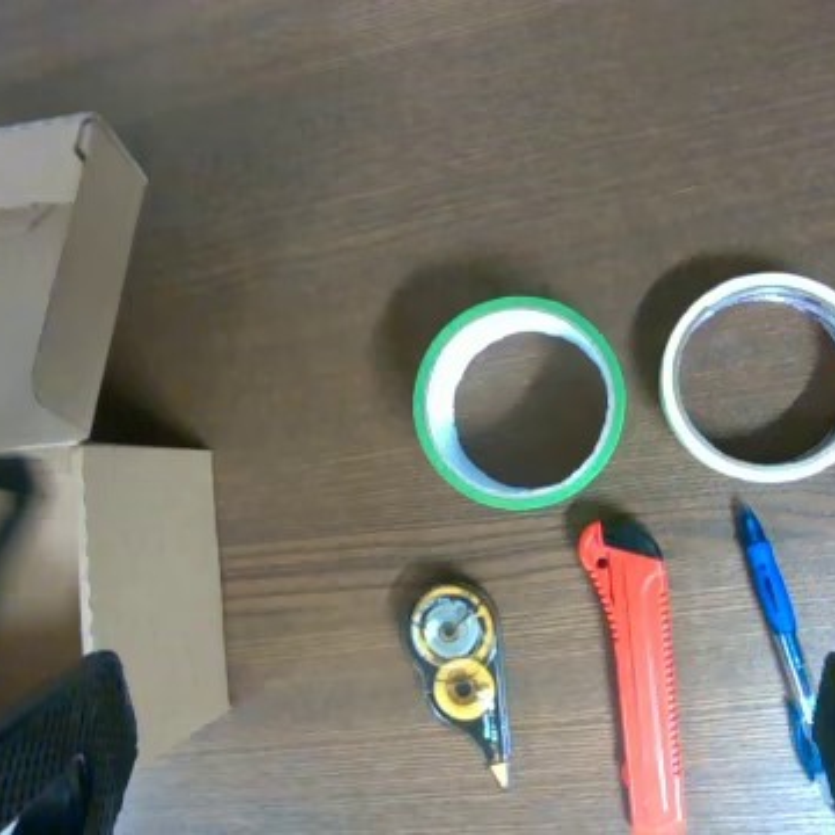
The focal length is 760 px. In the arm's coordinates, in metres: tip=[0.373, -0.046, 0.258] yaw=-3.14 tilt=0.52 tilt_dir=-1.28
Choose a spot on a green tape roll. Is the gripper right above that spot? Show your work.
Green tape roll: at (520, 314)
Spot straight below the gripper: (573, 526)
Error right in the picture ≈ -0.020 m
Error up in the picture ≈ 0.093 m
Picture right, in the arm's axes = (cos(yaw), sin(yaw)) = (cos(-3.14), sin(-3.14)) = (-1.000, -0.002)
Picture up, in the arm's axes = (-sin(yaw), cos(yaw)) = (0.002, -1.000)
Move = error right * picture right + error up * picture up = -0.020 * (-1.000, -0.002) + 0.093 * (0.002, -1.000) = (0.020, -0.093) m
Target = tip + move = (0.373, -0.046) + (0.020, -0.093) = (0.393, -0.139) m
Distance to move = sqrt(0.020^2 + (-0.093)^2) = 0.095 m
Lined up (within 0.02 m)? 0.095 >= 0.02, so no
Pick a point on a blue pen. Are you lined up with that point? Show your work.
Blue pen: at (768, 581)
Spot straight below the gripper: (573, 526)
Error right in the picture ≈ 0.087 m
Error up in the picture ≈ -0.022 m
Picture right, in the arm's axes = (cos(yaw), sin(yaw)) = (cos(-3.14), sin(-3.14)) = (-1.000, -0.002)
Picture up, in the arm's axes = (-sin(yaw), cos(yaw)) = (0.002, -1.000)
Move = error right * picture right + error up * picture up = 0.087 * (-1.000, -0.002) + (-0.022) * (0.002, -1.000) = (-0.087, 0.022) m
Target = tip + move = (0.373, -0.046) + (-0.087, 0.022) = (0.286, -0.024) m
Distance to move = sqrt((-0.087)^2 + 0.022^2) = 0.090 m
Lined up (within 0.02 m)? 0.090 >= 0.02, so no
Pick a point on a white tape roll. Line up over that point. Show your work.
White tape roll: at (782, 288)
Spot straight below the gripper: (573, 526)
Error right in the picture ≈ 0.093 m
Error up in the picture ≈ 0.107 m
Picture right, in the arm's axes = (cos(yaw), sin(yaw)) = (cos(-3.14), sin(-3.14)) = (-1.000, -0.002)
Picture up, in the arm's axes = (-sin(yaw), cos(yaw)) = (0.002, -1.000)
Move = error right * picture right + error up * picture up = 0.093 * (-1.000, -0.002) + 0.107 * (0.002, -1.000) = (-0.093, -0.107) m
Target = tip + move = (0.373, -0.046) + (-0.093, -0.107) = (0.280, -0.153) m
Distance to move = sqrt((-0.093)^2 + (-0.107)^2) = 0.142 m
Lined up before the move (within 0.02 m)? 0.142 >= 0.02, so no
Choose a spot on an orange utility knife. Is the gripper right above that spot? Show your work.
Orange utility knife: at (618, 548)
Spot straight below the gripper: (573, 526)
Error right in the picture ≈ 0.021 m
Error up in the picture ≈ -0.008 m
Picture right, in the arm's axes = (cos(yaw), sin(yaw)) = (cos(-3.14), sin(-3.14)) = (-1.000, -0.002)
Picture up, in the arm's axes = (-sin(yaw), cos(yaw)) = (0.002, -1.000)
Move = error right * picture right + error up * picture up = 0.021 * (-1.000, -0.002) + (-0.008) * (0.002, -1.000) = (-0.021, 0.008) m
Target = tip + move = (0.373, -0.046) + (-0.021, 0.008) = (0.352, -0.038) m
Distance to move = sqrt((-0.021)^2 + 0.008^2) = 0.022 m
Lined up (within 0.02 m)? 0.022 >= 0.02, so no
